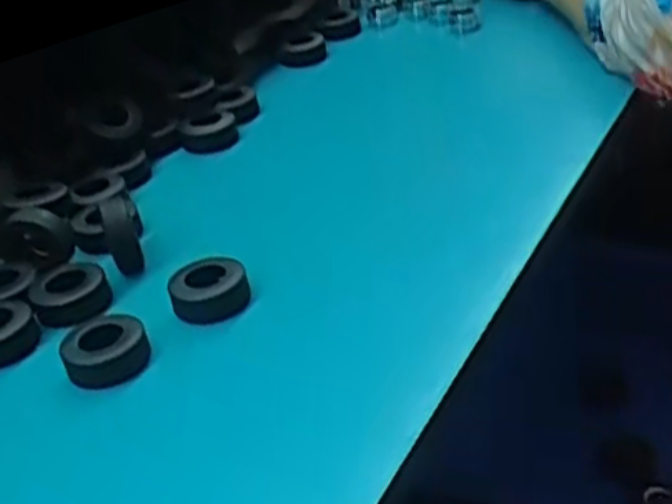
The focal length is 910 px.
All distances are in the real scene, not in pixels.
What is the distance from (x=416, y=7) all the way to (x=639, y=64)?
37.9 centimetres

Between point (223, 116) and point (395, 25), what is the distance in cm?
32.1

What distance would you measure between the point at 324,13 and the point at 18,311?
0.573m

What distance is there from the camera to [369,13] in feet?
3.057

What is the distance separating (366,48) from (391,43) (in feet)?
0.220

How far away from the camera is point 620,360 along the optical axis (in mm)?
686

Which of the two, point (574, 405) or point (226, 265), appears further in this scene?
point (574, 405)

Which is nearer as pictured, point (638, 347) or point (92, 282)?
point (92, 282)

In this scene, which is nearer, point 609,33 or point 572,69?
point 609,33

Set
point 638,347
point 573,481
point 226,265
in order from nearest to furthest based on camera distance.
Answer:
point 226,265 → point 573,481 → point 638,347

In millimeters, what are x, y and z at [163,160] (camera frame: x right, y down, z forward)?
(-127, -67, 675)

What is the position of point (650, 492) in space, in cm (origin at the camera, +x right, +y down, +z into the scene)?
(21.6, 16.5, 62.1)

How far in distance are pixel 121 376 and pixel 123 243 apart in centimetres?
10.1

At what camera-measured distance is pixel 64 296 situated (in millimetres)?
479

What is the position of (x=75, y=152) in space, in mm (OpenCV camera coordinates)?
(-184, -70, 652)

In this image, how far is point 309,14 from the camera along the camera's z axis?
36.68 inches

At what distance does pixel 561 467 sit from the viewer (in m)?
0.625

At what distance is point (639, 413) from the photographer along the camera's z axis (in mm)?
674

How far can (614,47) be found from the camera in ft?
2.111

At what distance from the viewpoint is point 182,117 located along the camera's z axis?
2.313 ft

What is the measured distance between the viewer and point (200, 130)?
0.681 metres

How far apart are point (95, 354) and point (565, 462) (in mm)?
353

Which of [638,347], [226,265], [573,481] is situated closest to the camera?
[226,265]
